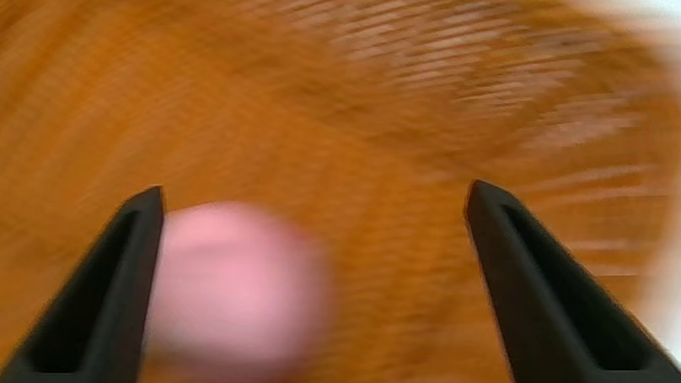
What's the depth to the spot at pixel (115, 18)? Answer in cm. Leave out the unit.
25
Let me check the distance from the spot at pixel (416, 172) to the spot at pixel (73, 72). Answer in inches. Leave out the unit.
7
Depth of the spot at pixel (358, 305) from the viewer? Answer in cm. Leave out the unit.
23
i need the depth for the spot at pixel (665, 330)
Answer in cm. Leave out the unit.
25
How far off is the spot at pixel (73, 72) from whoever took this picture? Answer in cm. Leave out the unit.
25
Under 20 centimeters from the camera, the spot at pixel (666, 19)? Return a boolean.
False
